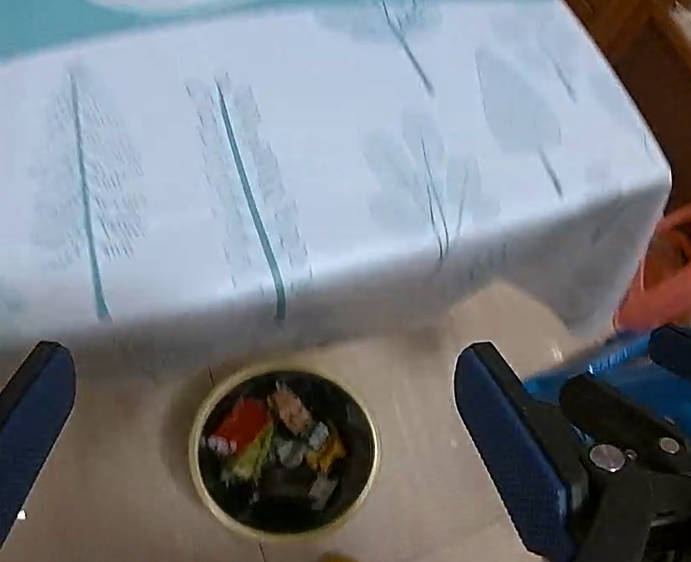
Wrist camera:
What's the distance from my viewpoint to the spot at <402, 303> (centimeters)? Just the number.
33.2
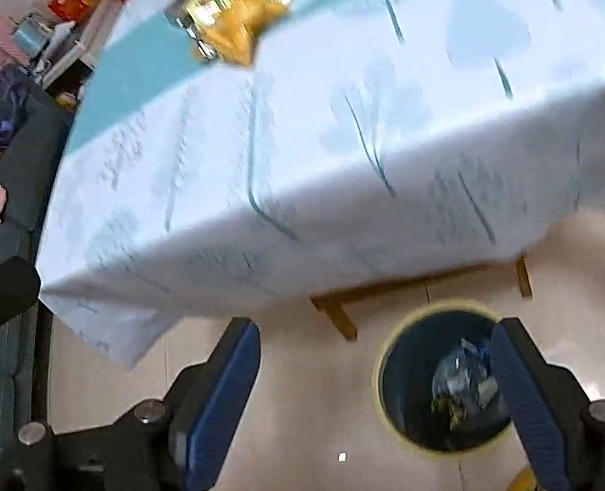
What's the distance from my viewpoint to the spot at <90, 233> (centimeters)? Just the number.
41.5
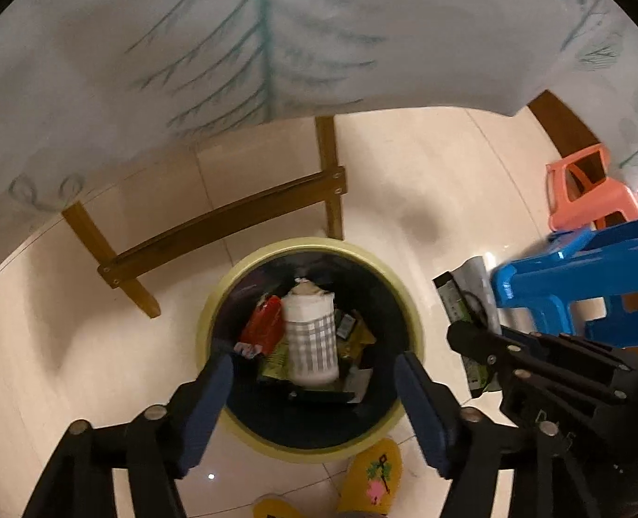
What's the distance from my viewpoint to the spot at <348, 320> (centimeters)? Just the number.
41.2
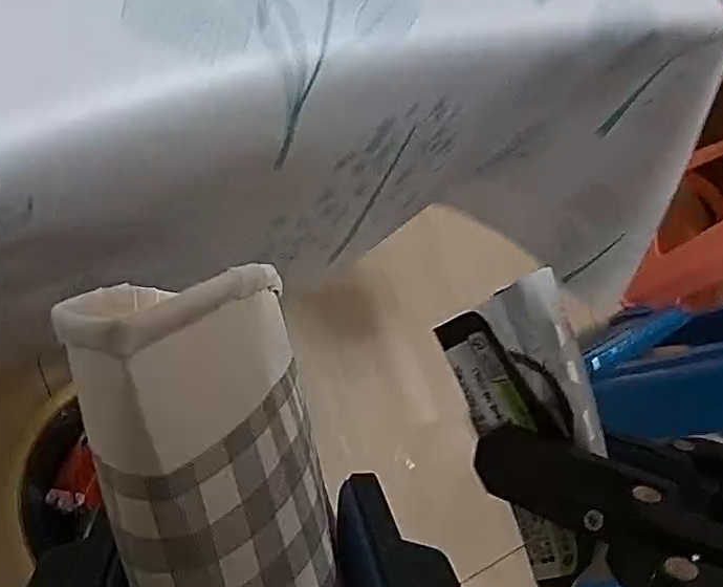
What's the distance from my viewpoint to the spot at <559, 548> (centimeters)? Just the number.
14.8
